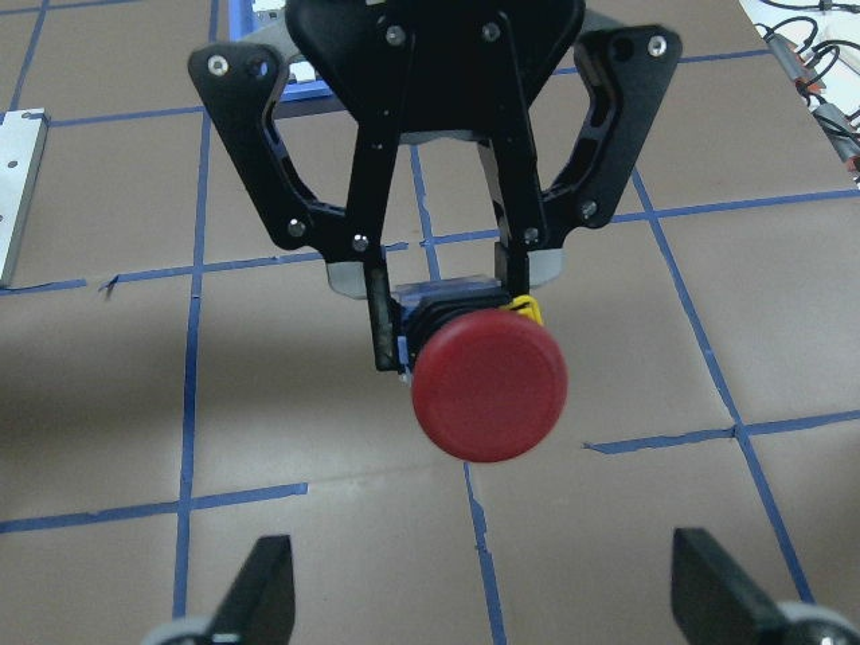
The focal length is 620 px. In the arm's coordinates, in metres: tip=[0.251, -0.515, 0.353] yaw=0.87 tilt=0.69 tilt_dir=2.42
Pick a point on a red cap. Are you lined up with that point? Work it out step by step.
Red cap: at (491, 372)
Spot straight below the gripper: below the picture
Offset right in the picture ≈ 0.005 m
Offset up in the picture ≈ 0.048 m
Picture right, in the arm's axes = (cos(yaw), sin(yaw)) = (cos(0.87), sin(0.87)) = (0.645, 0.764)
Picture up, in the arm's axes = (-sin(yaw), cos(yaw)) = (-0.764, 0.645)
Move = offset right × picture right + offset up × picture up = 0.005 × (0.645, 0.764) + 0.048 × (-0.764, 0.645) = (-0.033, 0.035) m
Target = tip + move = (0.251, -0.515) + (-0.033, 0.035) = (0.218, -0.480) m
Distance to move = √((-0.033)² + 0.035²) = 0.048 m
Lined up (within 0.02 m)? 0.048 ≥ 0.02, so no
